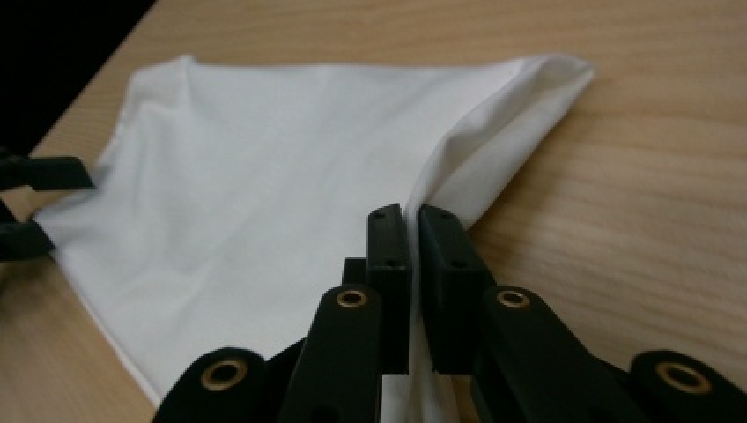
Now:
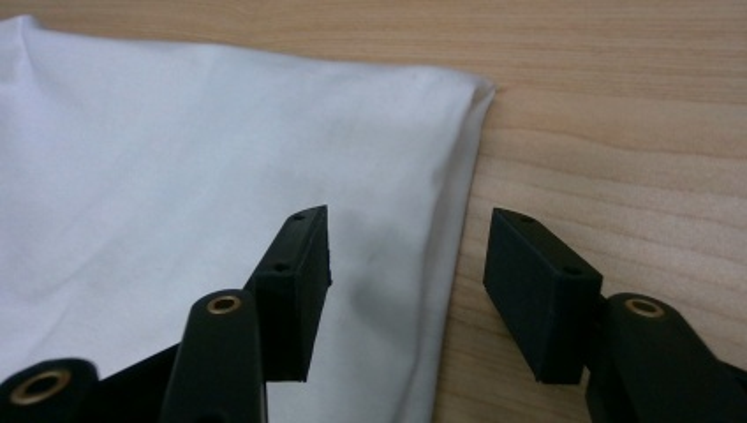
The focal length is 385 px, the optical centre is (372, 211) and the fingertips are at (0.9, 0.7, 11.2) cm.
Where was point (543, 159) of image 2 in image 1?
[656, 141]
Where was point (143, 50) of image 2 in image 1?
[274, 73]
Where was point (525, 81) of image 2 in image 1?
[638, 69]
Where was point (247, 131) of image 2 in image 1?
[353, 133]
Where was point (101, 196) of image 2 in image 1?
[235, 191]
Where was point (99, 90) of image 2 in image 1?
[238, 108]
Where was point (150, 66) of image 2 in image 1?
[279, 86]
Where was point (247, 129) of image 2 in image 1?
[353, 131]
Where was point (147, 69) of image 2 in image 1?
[276, 89]
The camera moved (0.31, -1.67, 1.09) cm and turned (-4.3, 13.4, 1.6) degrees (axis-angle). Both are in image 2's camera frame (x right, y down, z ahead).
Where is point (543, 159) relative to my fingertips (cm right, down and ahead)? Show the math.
Same point in image 1: (656, 141)
Lens distortion: small
Without the rotation = (656, 141) rotated by (4.3, -13.4, -1.6) degrees = (537, 116)
Shift in y = 116 − 159 = -43 px
Pixels from centre = 116 − 211 = -95 px
Depth = (focal length × move down − pixels from centre × move ahead) / shift = (385 × (-1.67) − (-95) × 1.09) / (-43) = (-642.95 − (-103.55)) / (-43) = -539.4 / (-43) = 12.5 cm
Right of the camera = (x − centre x) × depth / focal length = (543 − 372) × 12.5 / 385 = 5.6 cm
Down from the camera = (y − centre y) × depth / focal length = (159 − 211) × 12.5 / 385 = -1.7 cm
From the fingertips = (right, down, depth) − fingertips = (5.6, -1.7, 12.5) − (0.9, 0.7, 11.2) = (4.7, -2.4, 1.3) cm
Between the fingers? no
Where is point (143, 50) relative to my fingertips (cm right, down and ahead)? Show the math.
Same point in image 1: (274, 73)
Lens distortion: small
Without the rotation = (274, 73) rotated by (4.3, -13.4, -1.6) degrees = (160, 28)
Shift in y = 28 − 50 = -22 px
Pixels from centre = 28 − 211 = -183 px
Depth = (focal length × move down − pixels from centre × move ahead) / shift = (385 × (-1.67) − (-183) × 1.09) / (-22) = (-642.95 − (-199.47)) / (-22) = -443.48 / (-22) = 20.2 cm
Right of the camera ≈ -12.2 cm
Down from the camera ≈ -8.6 cm
From the fingertips = (right, down, depth) − fingertips = (-12.2, -8.6, 20.2) − (0.9, 0.7, 11.2) = (-13.1, -9.3, 9.0) cm
Between the fingers? no
